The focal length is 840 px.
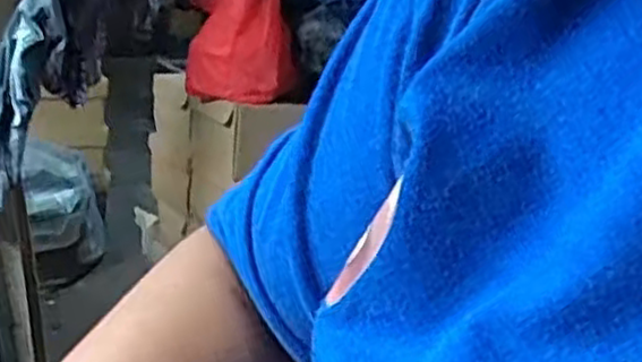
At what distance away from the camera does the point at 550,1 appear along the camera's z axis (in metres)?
0.19

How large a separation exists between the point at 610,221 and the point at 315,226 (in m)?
0.12

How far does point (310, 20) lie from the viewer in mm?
1167

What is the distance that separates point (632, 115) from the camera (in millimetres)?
179

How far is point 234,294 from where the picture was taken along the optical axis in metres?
0.32

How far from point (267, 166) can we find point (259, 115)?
79.2cm

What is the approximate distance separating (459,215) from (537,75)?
0.122ft

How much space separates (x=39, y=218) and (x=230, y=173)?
0.63 m

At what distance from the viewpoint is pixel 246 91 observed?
1115mm

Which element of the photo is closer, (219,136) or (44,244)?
(219,136)

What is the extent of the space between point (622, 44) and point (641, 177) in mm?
31

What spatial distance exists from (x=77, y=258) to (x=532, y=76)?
61.18 inches

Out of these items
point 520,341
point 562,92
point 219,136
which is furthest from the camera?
point 219,136

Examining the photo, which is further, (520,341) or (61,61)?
(61,61)

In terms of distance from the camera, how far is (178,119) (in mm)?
1257

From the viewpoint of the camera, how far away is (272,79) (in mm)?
1129

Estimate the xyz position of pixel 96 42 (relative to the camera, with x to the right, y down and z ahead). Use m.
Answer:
(-0.279, -0.173, 1.020)

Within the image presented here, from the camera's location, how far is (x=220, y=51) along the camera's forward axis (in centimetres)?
109.2

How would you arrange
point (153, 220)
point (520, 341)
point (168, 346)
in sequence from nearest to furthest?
1. point (520, 341)
2. point (168, 346)
3. point (153, 220)

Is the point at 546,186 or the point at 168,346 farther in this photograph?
the point at 168,346

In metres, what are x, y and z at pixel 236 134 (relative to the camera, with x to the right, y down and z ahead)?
(-0.113, -0.062, 1.103)

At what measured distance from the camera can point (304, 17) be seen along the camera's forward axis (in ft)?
3.81

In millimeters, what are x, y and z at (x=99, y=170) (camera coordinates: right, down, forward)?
(-528, -25, 1956)
